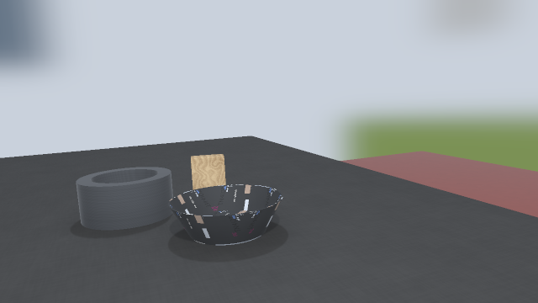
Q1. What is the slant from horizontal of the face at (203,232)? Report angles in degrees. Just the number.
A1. 61

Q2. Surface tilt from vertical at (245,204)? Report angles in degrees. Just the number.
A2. 29

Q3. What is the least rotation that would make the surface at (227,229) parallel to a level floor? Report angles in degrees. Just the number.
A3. 62

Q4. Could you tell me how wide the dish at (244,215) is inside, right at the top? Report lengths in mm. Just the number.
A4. 112

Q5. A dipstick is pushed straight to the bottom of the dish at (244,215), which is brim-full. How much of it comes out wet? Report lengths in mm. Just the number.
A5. 26

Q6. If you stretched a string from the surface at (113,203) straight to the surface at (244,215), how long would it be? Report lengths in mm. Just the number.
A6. 159

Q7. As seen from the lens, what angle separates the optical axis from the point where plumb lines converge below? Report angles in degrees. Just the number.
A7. 81

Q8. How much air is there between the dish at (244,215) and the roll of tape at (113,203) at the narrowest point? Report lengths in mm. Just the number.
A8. 34

